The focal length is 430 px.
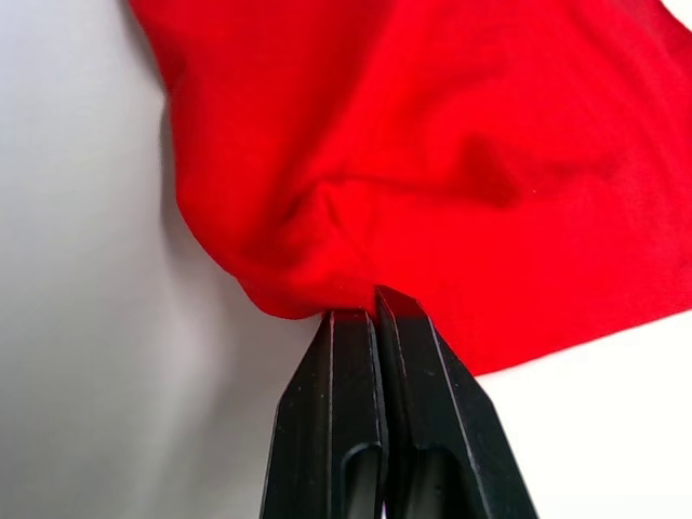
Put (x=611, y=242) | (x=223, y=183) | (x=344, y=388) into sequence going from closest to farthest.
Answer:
1. (x=344, y=388)
2. (x=223, y=183)
3. (x=611, y=242)

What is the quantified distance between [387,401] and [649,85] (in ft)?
0.69

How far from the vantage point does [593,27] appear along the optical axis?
7.64 inches

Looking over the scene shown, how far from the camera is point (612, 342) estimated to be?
149 millimetres

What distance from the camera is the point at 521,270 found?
0.13 metres

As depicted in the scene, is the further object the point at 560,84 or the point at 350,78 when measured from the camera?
the point at 560,84

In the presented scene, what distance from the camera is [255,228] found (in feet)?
0.33

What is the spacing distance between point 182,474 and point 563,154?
16.3 centimetres

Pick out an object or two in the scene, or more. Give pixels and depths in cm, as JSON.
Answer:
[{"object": "fabric", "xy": [323, 260], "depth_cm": 9.3}]

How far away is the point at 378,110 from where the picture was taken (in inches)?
5.22

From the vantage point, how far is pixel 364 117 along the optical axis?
0.418 ft

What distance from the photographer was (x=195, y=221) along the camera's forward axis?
3.99 inches

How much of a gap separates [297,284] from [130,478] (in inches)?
2.14

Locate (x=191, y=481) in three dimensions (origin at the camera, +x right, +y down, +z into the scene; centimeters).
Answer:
(-3.3, 4.9, 9.0)

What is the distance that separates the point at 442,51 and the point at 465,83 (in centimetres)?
1.5

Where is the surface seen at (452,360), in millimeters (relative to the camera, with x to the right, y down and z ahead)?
(17, 17, 68)

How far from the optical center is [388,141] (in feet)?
0.44

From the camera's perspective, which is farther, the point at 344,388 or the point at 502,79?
the point at 502,79
